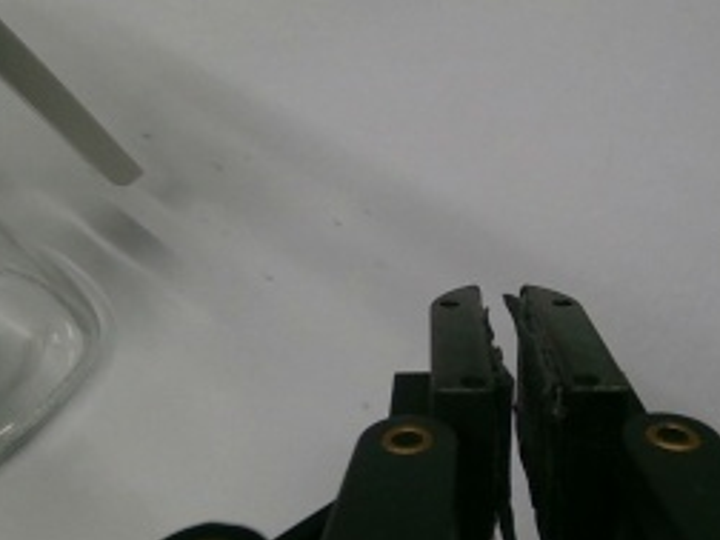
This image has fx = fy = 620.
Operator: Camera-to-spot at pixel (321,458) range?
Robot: 16.0 centimetres
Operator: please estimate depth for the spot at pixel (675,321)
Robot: 15.8 centimetres
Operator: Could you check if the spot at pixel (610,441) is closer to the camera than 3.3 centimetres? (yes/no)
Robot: no
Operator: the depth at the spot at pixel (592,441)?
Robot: 7.1 centimetres
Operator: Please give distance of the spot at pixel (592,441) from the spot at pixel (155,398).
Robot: 13.8 centimetres
